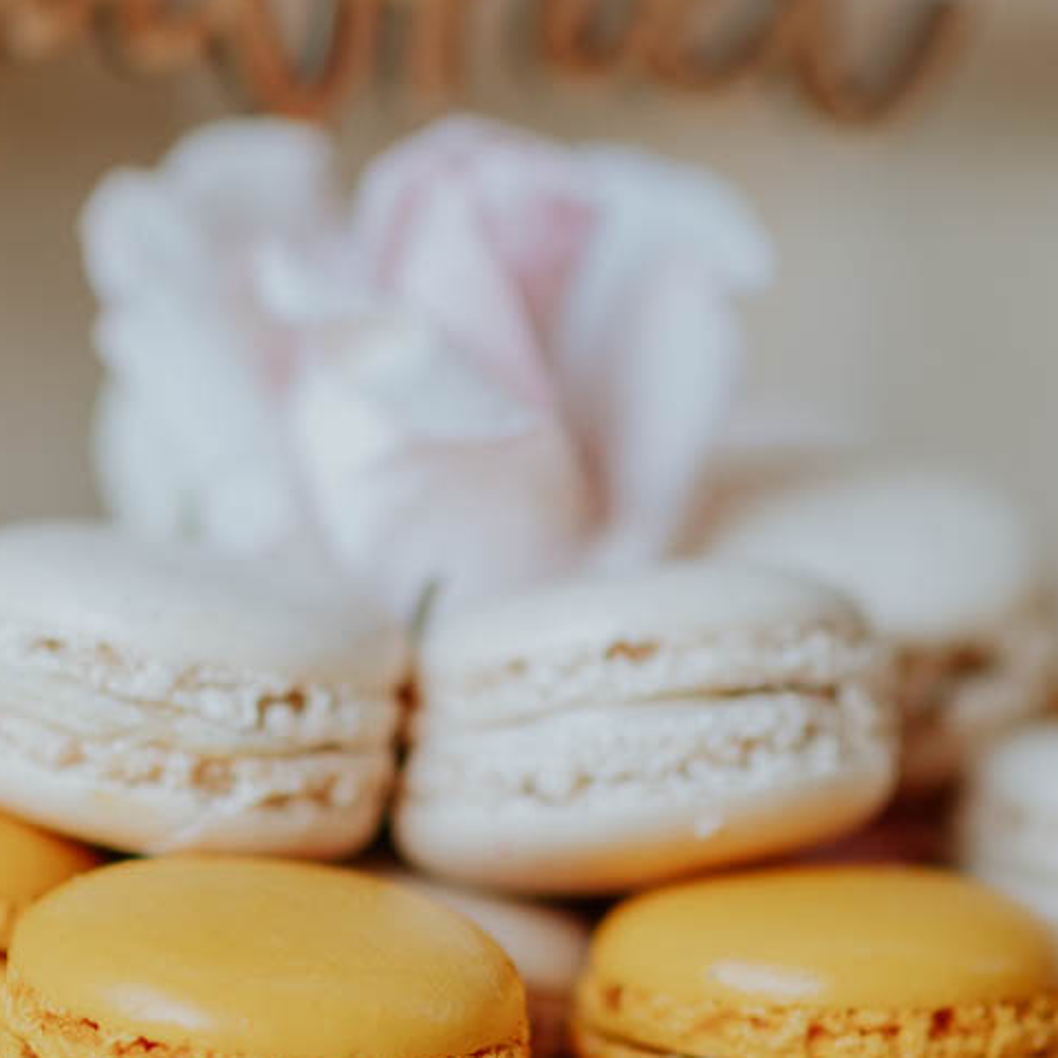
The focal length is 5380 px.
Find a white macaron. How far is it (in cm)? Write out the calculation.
Pixel: (642, 730)
Endpoints: (404, 768), (891, 686)
Size in pixels = √((891 − 404)² + (768 − 686)²) = 494 px
Actual size ≈ 4.4 cm
Distance = focal length × actual size / size in pixels = 5380 × 4.4 / 494 = 47.9 cm
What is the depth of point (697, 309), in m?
0.531
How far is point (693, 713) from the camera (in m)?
0.476
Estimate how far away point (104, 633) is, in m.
0.473
